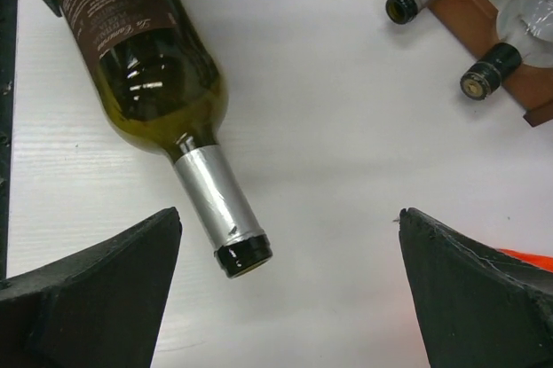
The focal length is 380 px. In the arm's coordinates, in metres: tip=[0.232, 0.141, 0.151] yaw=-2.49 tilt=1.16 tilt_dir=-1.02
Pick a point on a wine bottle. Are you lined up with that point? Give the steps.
Wine bottle: pixel (152, 66)
Going straight down, the gripper lands at: (269, 228)
Error right in the picture ≈ -0.061 m
Error up in the picture ≈ 0.075 m
Picture right, in the arm's axes = (cos(yaw), sin(yaw)) = (cos(-2.49), sin(-2.49)) = (-0.795, -0.606)
Picture up, in the arm's axes = (-sin(yaw), cos(yaw)) = (0.606, -0.795)
Move = error right × picture right + error up × picture up = -0.061 × (-0.795, -0.606) + 0.075 × (0.606, -0.795) = (0.094, -0.023) m
New position = tip + move = (0.232, 0.141) + (0.094, -0.023) = (0.326, 0.118) m
Distance to move = √(0.094² + (-0.023)²) = 0.097 m
Lined up (within 0.02 m)? 0.097 ≥ 0.02, so no
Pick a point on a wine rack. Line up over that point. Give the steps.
Wine rack: pixel (547, 93)
Going straight down, the gripper lands at: (269, 228)
Error right in the picture ≈ 0.266 m
Error up in the picture ≈ 0.136 m
Picture right, in the arm's axes = (cos(yaw), sin(yaw)) = (cos(-2.49), sin(-2.49)) = (-0.795, -0.606)
Picture up, in the arm's axes = (-sin(yaw), cos(yaw)) = (0.606, -0.795)
Move = error right × picture right + error up × picture up = 0.266 × (-0.795, -0.606) + 0.136 × (0.606, -0.795) = (-0.129, -0.269) m
New position = tip + move = (0.232, 0.141) + (-0.129, -0.269) = (0.103, -0.128) m
Distance to move = √((-0.129)² + (-0.269)²) = 0.298 m
Lined up before the move (within 0.02 m)? 0.298 ≥ 0.02, so no
